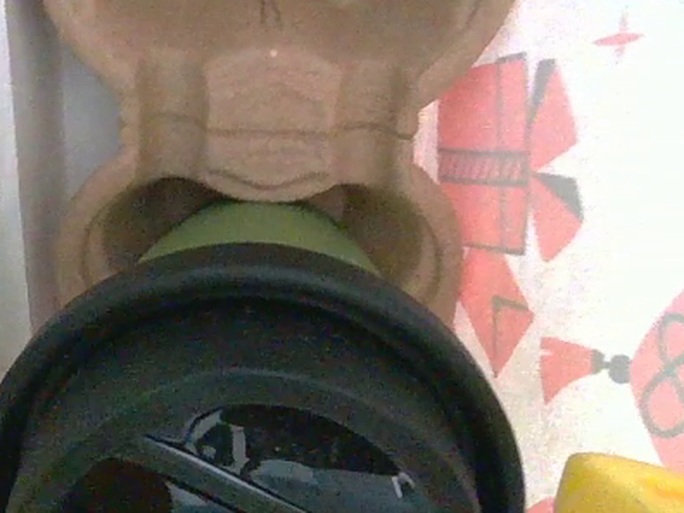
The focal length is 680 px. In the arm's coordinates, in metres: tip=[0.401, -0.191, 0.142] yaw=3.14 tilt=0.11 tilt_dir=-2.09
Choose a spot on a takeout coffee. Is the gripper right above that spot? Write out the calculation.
Takeout coffee: at (247, 448)
Spot straight below the gripper: (259, 486)
Error right in the image ~ -0.002 m
Error up in the image ~ 0.018 m
Image right, in the arm's axes = (cos(yaw), sin(yaw)) = (cos(3.14), sin(3.14)) = (-1.000, 0.002)
Image up, in the arm's axes = (-sin(yaw), cos(yaw)) = (-0.002, -1.000)
Move = error right * image right + error up * image up = -0.002 * (-1.000, 0.002) + 0.018 * (-0.002, -1.000) = (0.002, -0.018) m
Target = tip + move = (0.401, -0.191) + (0.002, -0.018) = (0.403, -0.209) m
Distance to move = sqrt(0.002**2 + (-0.018)**2) = 0.018 m
Lined up (within 0.02 m)? 0.018 < 0.02, so yes
